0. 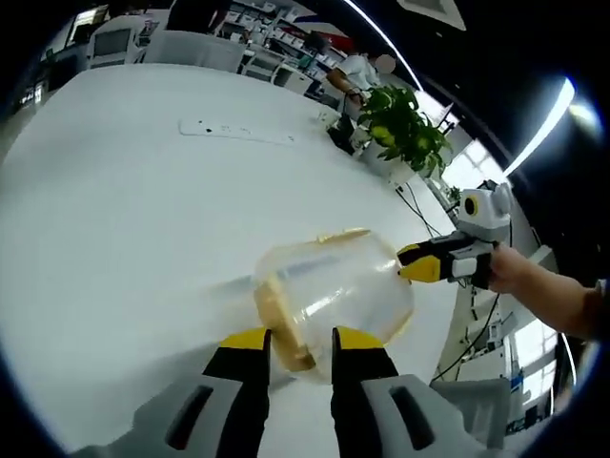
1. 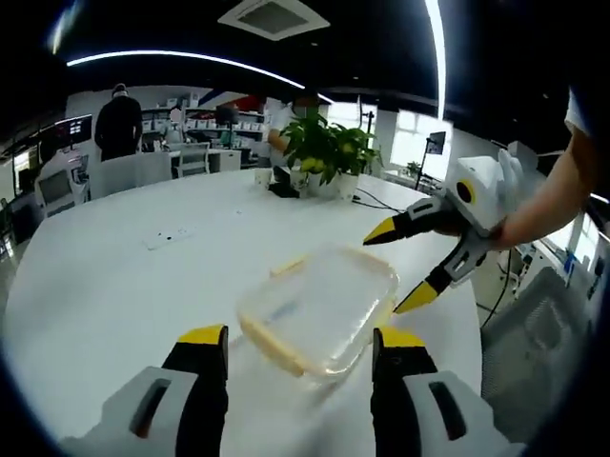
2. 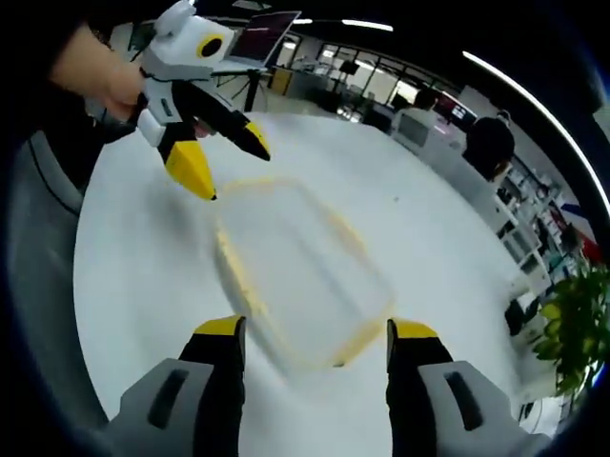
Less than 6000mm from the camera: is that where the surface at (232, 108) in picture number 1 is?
yes

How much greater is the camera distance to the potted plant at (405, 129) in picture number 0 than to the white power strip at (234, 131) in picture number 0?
approx. 176mm

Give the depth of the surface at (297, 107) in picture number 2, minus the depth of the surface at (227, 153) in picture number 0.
3423mm

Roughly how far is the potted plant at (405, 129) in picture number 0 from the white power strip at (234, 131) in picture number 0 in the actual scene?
approx. 513mm

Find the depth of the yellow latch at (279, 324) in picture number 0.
approx. 114mm

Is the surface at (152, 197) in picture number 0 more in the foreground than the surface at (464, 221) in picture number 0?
yes

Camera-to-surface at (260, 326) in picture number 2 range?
approx. 169mm

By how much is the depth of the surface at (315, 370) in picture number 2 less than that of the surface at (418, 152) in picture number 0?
377mm

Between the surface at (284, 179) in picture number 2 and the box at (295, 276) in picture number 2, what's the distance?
approx. 185mm

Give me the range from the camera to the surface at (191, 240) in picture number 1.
approx. 360mm

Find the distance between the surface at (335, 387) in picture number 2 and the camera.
approx. 147mm

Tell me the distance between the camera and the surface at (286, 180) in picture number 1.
approx. 814mm

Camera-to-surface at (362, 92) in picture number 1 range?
approx. 4283mm

